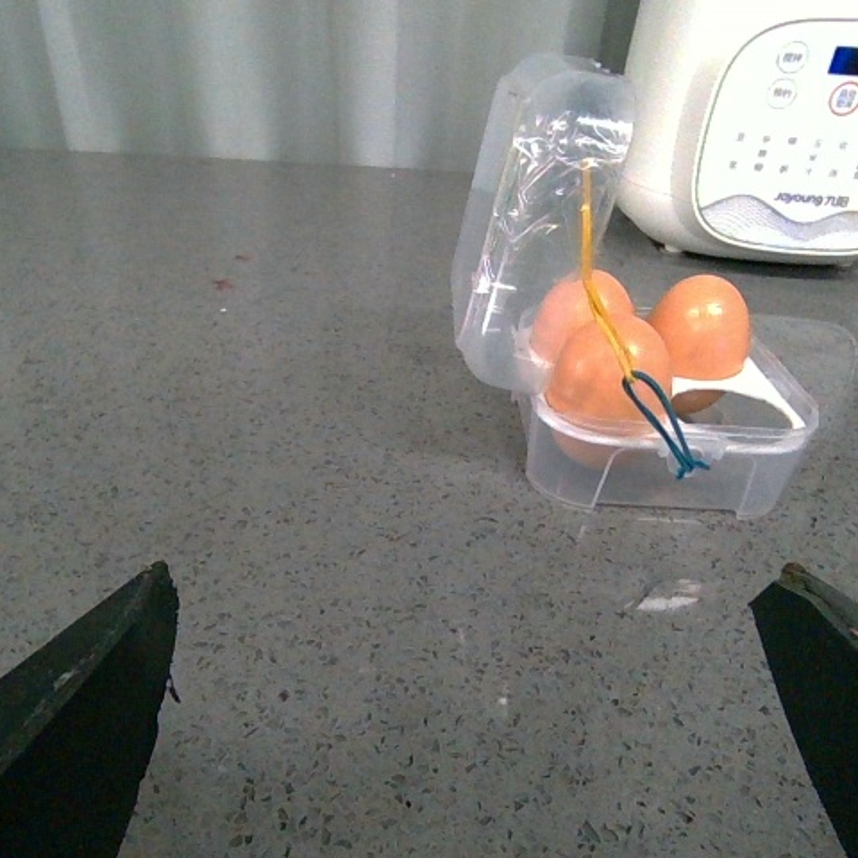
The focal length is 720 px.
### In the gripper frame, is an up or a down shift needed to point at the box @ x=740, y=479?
Down.

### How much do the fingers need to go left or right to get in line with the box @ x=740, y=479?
Right 10.8 centimetres.

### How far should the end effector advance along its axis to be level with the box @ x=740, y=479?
12.8 centimetres.

